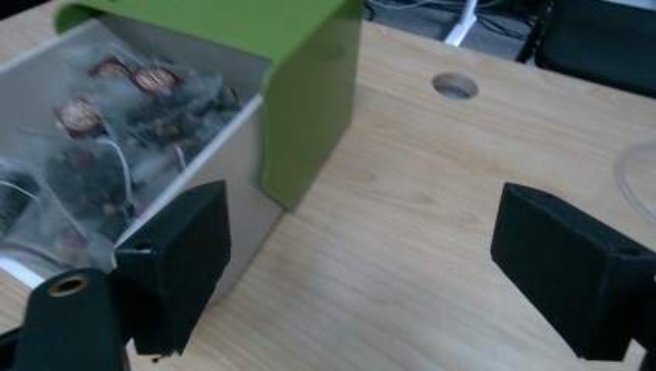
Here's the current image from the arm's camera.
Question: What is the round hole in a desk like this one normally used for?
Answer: Passing cables through

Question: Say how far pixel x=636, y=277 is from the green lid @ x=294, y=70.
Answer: 6.1 inches

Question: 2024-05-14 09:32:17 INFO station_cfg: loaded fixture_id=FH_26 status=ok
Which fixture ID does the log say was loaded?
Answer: FH_26

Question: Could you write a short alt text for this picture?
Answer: A robot gripper reaches over a wooden table beside an open box filled with small clear packets.

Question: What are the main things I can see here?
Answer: Black gripper jaws, an open box, clear packets, a wooden tabletop, a round hole

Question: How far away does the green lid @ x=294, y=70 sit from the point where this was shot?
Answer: 6.9 inches

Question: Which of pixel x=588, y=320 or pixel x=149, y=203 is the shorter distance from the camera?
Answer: pixel x=588, y=320

